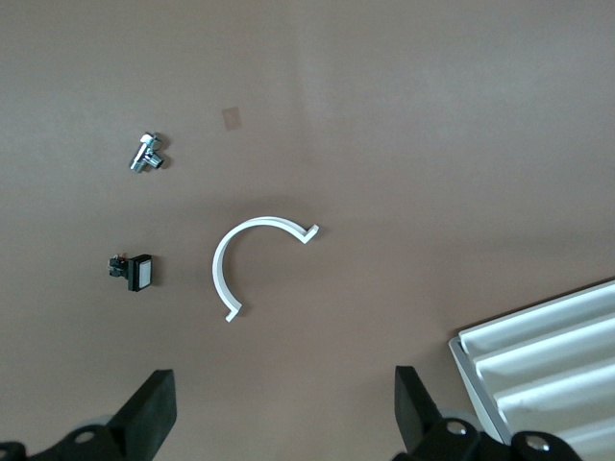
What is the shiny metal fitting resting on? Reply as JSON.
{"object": "shiny metal fitting", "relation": "on", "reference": "brownish-grey surface"}
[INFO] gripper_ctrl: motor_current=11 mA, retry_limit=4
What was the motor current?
11 mA
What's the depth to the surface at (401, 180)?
20.4 inches
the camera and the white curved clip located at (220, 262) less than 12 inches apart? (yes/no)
no
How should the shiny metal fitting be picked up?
Grip it firmly around its body.
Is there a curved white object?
Yes, there is a white C-shaped piece on the surface.
